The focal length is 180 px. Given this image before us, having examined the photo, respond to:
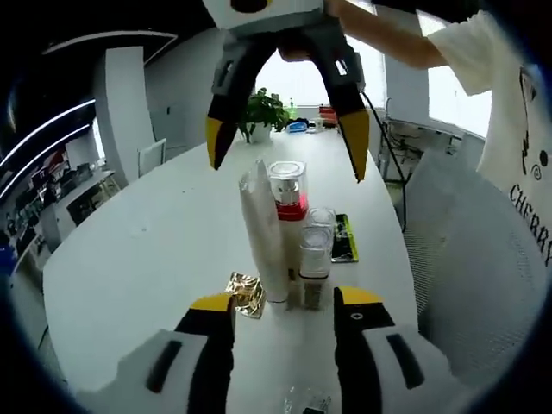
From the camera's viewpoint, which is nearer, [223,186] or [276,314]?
[276,314]

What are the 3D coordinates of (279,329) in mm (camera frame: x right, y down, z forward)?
(0, 151, 187)

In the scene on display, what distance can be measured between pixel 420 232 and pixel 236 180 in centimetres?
52.7

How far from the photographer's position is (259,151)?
2.820 ft

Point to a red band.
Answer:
(292, 209)

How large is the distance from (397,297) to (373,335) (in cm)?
19.9

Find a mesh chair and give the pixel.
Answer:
(466, 259)

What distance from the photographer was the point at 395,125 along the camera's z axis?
5.590 ft

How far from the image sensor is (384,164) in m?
2.016

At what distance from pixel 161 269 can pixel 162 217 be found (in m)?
0.205

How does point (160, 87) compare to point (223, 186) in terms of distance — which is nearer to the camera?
point (223, 186)

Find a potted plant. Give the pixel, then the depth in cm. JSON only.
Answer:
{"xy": [263, 112], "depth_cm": 88.9}

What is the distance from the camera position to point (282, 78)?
2037 mm

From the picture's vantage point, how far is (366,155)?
11.2cm

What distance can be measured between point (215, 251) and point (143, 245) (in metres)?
0.206

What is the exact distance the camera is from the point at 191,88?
224.5cm

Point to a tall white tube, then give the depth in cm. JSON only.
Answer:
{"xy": [263, 237], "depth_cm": 13.0}

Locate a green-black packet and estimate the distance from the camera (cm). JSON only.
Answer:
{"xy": [345, 237], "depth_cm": 30.8}

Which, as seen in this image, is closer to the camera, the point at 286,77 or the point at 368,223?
the point at 368,223

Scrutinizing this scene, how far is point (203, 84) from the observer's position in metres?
2.189

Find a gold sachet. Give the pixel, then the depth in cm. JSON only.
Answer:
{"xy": [246, 293], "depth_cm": 23.5}

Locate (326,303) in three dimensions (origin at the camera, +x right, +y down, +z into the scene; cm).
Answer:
(6.1, 12.8, 21.1)

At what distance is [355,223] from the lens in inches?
13.37
